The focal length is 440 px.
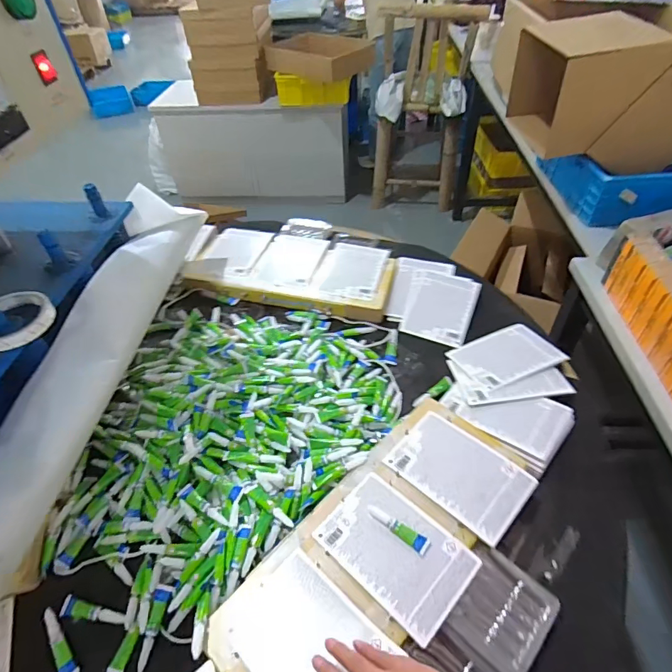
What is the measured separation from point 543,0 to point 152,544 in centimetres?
200.7

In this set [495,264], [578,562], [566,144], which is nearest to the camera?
[578,562]

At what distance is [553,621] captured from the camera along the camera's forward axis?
1.592ft

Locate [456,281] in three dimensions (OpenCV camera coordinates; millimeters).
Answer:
(244, -111, 883)

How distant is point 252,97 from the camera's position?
7.456 ft

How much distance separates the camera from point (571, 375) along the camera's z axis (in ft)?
2.47

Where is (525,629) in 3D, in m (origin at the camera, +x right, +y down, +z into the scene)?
(0.207, 0.321, 0.479)

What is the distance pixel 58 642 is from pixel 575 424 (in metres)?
0.71

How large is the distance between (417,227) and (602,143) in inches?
60.70

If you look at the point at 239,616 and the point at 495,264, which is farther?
the point at 495,264

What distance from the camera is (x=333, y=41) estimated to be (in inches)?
82.94

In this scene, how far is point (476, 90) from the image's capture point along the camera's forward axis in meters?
2.02

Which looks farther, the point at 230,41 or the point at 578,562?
the point at 230,41

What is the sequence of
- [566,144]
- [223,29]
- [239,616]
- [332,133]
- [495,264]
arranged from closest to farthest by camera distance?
[239,616]
[566,144]
[495,264]
[223,29]
[332,133]

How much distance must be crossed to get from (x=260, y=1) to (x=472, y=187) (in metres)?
1.48

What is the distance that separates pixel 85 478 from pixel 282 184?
7.638 feet

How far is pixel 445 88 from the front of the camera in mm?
2140

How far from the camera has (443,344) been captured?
799 millimetres

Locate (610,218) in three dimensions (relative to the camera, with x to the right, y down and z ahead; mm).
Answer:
(652, -278, 1040)

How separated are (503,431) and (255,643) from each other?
420 millimetres

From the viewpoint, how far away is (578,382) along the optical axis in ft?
2.33

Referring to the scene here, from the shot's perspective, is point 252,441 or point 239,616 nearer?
point 239,616

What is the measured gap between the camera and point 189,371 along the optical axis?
721 mm
